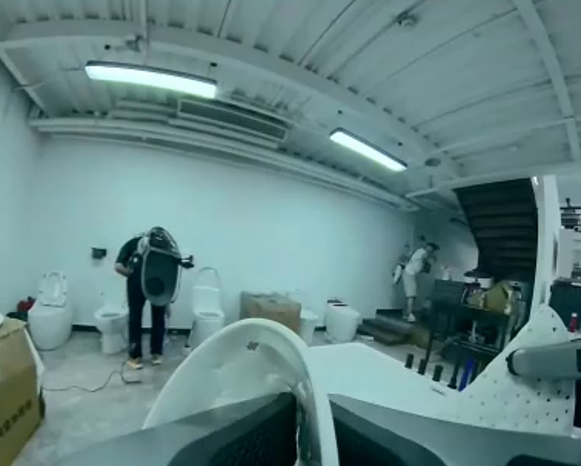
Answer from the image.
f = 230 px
**Tell me whether the spot at (395, 228) is closer to the camera than the spot at (180, 202). True or false?**
false

**What's nearer the camera in this picture, the spot at (488, 200) or the spot at (471, 122)?**
the spot at (471, 122)

**Which has more distance from the camera: the spot at (142, 396) or the spot at (249, 86)?**
the spot at (249, 86)

**distance from the spot at (180, 202) to the spot at (389, 234)?**
4.02 metres

**How far is the spot at (471, 122) from the spot at (488, 200)?**
1.95 metres

**At what distance from the camera does the spot at (389, 234) appear?**
4.78 metres

